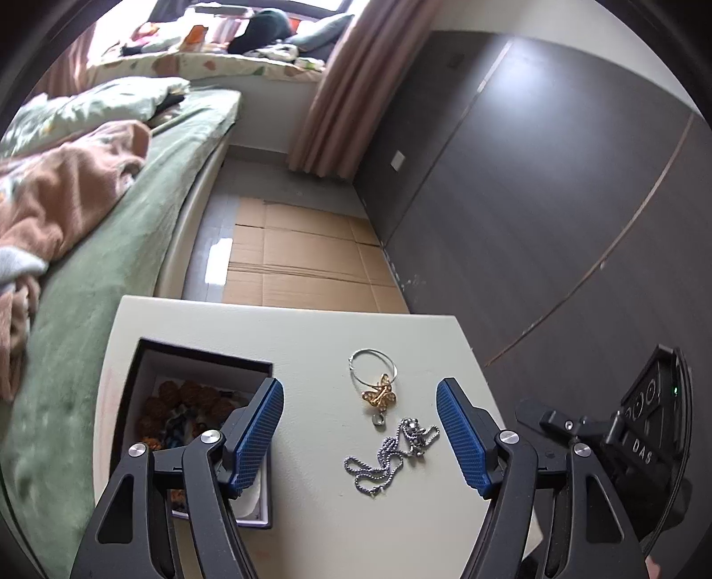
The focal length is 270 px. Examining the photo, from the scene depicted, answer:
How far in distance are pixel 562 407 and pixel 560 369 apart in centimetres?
9.2

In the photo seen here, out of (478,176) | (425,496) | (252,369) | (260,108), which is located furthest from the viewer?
(260,108)

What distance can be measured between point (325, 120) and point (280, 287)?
0.94 meters

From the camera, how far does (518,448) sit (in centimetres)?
6.7

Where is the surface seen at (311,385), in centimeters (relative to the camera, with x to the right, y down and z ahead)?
(-4.3, 7.0, 24.6)

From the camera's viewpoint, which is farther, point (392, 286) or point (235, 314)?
point (392, 286)

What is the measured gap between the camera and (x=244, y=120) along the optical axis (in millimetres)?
1164

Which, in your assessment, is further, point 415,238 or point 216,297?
point 415,238

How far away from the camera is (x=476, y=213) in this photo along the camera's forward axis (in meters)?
0.77

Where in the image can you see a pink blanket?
[67,191]

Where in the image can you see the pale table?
(311, 338)

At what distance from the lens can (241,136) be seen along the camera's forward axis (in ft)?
4.06

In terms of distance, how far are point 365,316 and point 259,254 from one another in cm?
75.1

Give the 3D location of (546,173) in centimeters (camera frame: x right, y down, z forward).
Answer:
(49.8, -36.1, 53.3)

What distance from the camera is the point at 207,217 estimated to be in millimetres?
958

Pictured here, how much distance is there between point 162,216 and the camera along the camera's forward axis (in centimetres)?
34.0

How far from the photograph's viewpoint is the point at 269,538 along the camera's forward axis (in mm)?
143

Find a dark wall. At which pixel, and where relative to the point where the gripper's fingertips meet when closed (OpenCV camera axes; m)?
[533,178], offset (0.478, -0.392, 0.441)

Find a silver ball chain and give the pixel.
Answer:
(387, 454)

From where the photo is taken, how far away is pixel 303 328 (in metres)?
0.28

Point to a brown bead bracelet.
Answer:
(187, 396)

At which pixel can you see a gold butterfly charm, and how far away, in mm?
[378,388], 264 mm

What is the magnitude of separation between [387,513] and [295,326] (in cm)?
20.5
